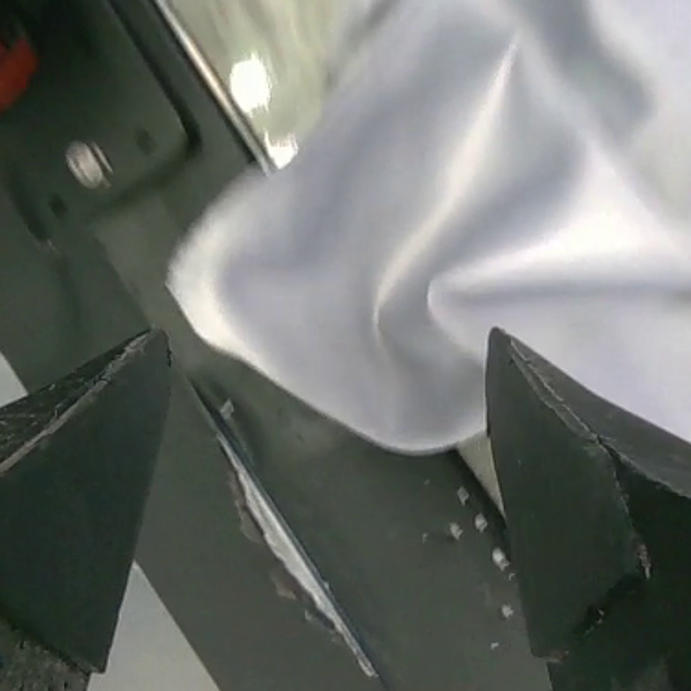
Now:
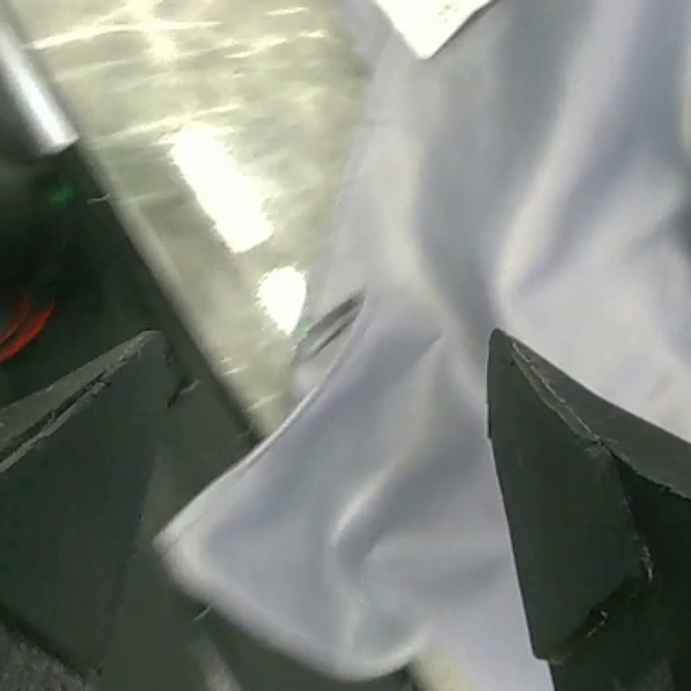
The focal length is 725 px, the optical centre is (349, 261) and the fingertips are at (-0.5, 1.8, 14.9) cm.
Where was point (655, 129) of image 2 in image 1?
out of view
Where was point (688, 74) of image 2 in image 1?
out of view
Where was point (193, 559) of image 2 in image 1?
[206, 315]
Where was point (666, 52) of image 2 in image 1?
out of view
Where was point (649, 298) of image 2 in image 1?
out of view
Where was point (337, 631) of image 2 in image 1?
[381, 412]
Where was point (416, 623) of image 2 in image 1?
[478, 398]
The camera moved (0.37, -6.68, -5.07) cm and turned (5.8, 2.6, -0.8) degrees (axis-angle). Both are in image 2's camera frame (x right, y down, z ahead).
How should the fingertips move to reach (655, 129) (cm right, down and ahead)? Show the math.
Same point in image 1: out of view, so can't triangulate
Depth by eye: about 27.0 cm
Right of the camera = (x - centre x) * depth / focal length = (655 - 349) * 27.0 / 725 = 11.4 cm
Down from the camera = (y - centre y) * depth / focal length = (129 - 261) * 27.0 / 725 = -4.9 cm
From the fingertips = (right, down, depth) - fingertips = (11.4, -4.9, 27.0) - (-0.5, 1.8, 14.9) = (11.9, -6.7, 12.1) cm
Would closing now pinch that exact spot? no
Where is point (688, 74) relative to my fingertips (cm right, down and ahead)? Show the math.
Same point in image 1: out of view, so can't triangulate
Depth by eye: about 25.7 cm
Right of the camera = (x - centre x) * depth / focal length = (688 - 349) * 25.7 / 725 = 12.0 cm
Down from the camera = (y - centre y) * depth / focal length = (74 - 261) * 25.7 / 725 = -6.6 cm
From the fingertips = (right, down, depth) - fingertips = (12.0, -6.6, 25.7) - (-0.5, 1.8, 14.9) = (12.5, -8.4, 10.8) cm
Would closing now pinch that exact spot? no
